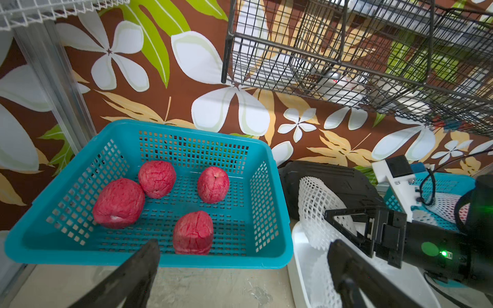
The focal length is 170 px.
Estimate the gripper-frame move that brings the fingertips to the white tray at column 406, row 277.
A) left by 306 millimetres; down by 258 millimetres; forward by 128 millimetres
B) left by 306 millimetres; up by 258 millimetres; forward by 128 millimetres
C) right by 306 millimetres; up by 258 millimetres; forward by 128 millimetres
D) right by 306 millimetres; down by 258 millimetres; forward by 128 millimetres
D
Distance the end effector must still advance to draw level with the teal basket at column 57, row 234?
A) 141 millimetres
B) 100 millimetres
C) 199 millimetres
B
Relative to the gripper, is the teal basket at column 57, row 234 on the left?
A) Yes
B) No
A
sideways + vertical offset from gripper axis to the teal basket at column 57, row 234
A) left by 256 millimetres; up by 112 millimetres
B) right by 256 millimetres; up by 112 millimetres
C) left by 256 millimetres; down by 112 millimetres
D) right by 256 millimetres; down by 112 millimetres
C
